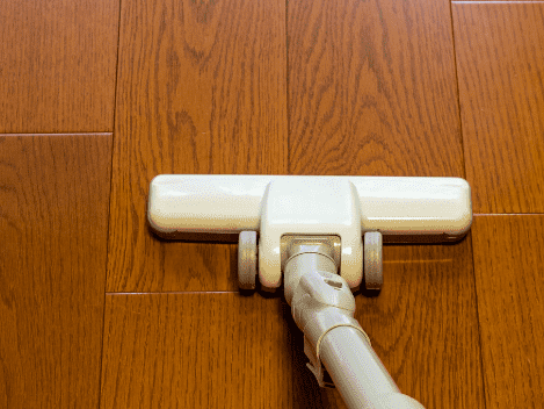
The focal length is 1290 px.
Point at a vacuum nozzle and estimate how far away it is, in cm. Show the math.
Location: (309, 212)
Edge pixels: (149, 209), (471, 214)
Apparent size = √((471 − 149)² + (214 − 209)²) = 322 px
Actual size ≈ 27.0 cm
Distance = focal length × actual size / apparent size = 1290 × 27.0 / 322 = 108.2 cm
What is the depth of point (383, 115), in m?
1.174
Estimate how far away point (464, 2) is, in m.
1.229
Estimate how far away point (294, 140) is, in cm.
115.8
